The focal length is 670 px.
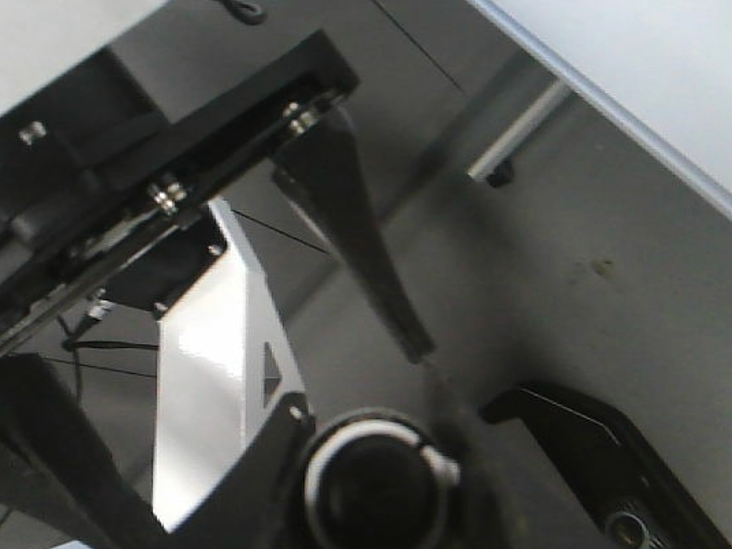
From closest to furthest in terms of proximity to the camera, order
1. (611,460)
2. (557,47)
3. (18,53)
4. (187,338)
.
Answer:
1. (18,53)
2. (557,47)
3. (187,338)
4. (611,460)

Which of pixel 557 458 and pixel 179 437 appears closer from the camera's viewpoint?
pixel 179 437

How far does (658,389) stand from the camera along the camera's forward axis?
0.982 m

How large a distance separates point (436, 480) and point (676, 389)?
39.11 inches

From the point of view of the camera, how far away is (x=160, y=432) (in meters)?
0.564

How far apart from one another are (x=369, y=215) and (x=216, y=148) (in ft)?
0.157

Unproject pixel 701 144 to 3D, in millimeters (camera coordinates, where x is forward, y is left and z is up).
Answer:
(413, -204, 80)

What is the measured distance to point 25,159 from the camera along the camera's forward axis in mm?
145

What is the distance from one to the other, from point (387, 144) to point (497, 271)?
0.299 meters

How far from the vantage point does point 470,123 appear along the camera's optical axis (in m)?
1.228

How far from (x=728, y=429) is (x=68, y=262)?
962 millimetres

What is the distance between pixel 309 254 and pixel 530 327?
0.446 metres

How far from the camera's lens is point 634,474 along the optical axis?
886 mm

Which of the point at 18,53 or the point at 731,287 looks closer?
the point at 18,53

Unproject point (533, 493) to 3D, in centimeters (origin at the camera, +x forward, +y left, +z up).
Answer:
(7.7, -1.9, -2.5)

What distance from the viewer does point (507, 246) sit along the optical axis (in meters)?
1.177

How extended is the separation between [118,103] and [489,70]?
1091mm

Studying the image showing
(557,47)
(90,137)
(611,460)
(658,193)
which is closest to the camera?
(90,137)

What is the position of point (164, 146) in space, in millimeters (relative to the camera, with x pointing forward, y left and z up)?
(167, 50, 32)

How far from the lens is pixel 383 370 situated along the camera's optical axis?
1278 millimetres

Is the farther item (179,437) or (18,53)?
(179,437)

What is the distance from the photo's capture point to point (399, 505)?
0.259ft

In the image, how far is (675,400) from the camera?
96.6 cm
